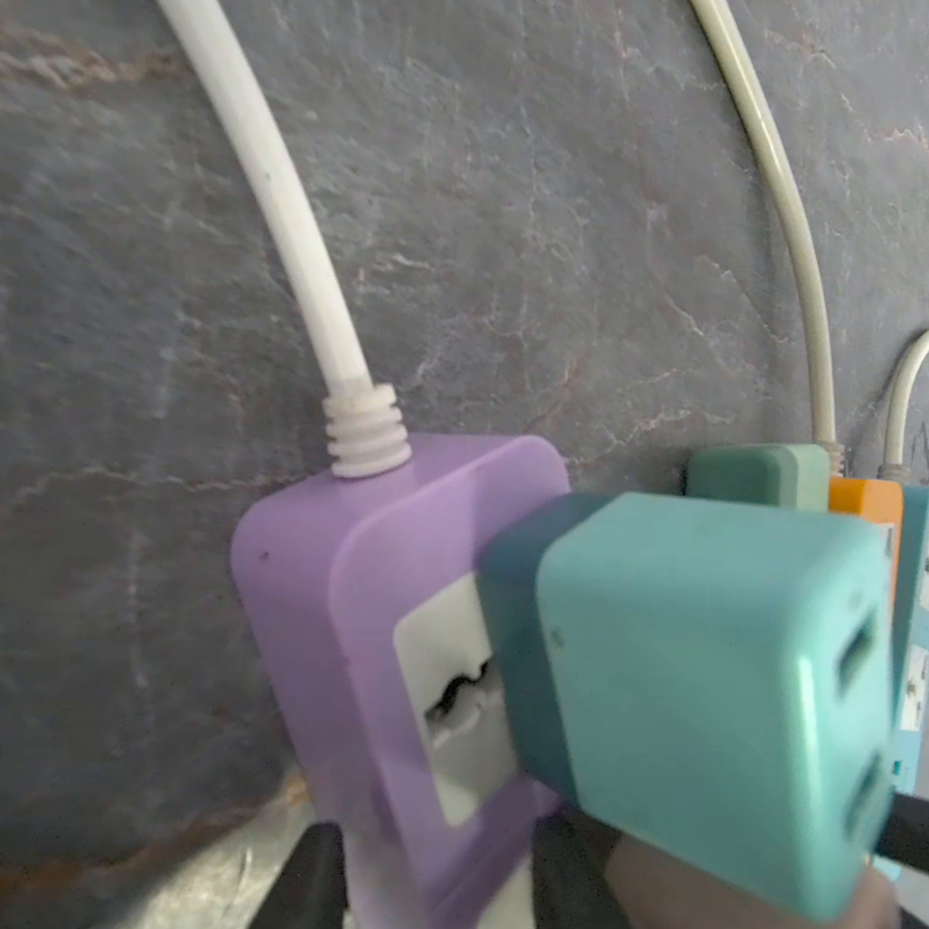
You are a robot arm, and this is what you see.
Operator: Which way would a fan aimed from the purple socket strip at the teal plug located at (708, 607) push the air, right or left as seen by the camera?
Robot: right
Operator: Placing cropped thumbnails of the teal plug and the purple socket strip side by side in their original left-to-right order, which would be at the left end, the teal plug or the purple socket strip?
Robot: the purple socket strip
